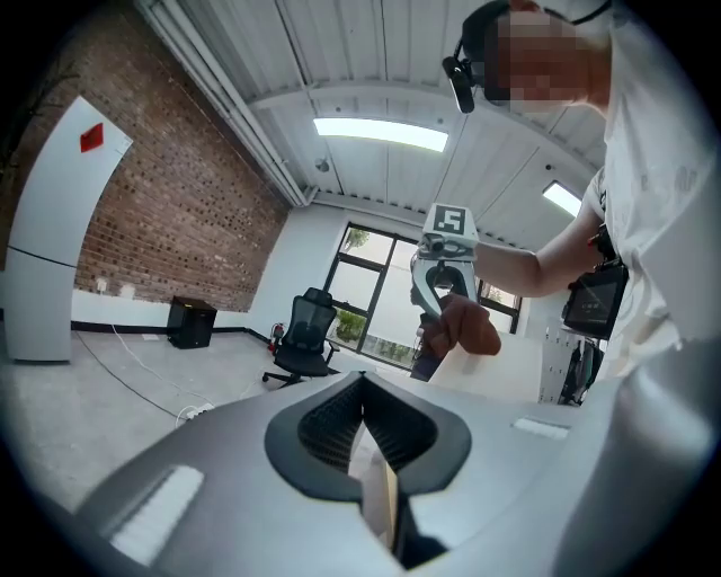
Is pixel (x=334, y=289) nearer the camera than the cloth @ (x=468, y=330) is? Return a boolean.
False

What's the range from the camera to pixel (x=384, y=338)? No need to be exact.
About 272 centimeters.

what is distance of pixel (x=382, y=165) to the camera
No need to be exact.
About 192 centimeters.

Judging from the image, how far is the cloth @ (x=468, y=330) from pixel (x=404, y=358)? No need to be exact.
About 276 centimeters.

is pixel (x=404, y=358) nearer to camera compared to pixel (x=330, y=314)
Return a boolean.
False

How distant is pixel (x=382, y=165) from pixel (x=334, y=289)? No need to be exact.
About 208 centimeters.

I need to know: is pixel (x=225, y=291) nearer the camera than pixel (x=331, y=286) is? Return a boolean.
True

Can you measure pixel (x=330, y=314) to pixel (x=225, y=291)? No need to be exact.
About 171 centimeters.

